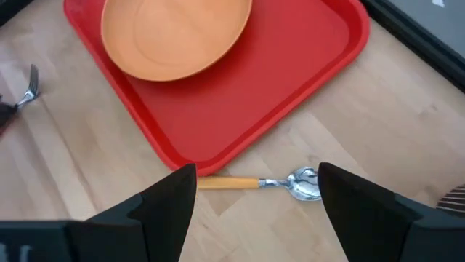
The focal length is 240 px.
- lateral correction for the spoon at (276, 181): right
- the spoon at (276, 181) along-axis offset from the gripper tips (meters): 0.18
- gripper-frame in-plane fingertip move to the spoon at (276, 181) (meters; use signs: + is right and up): 0.05, -0.12
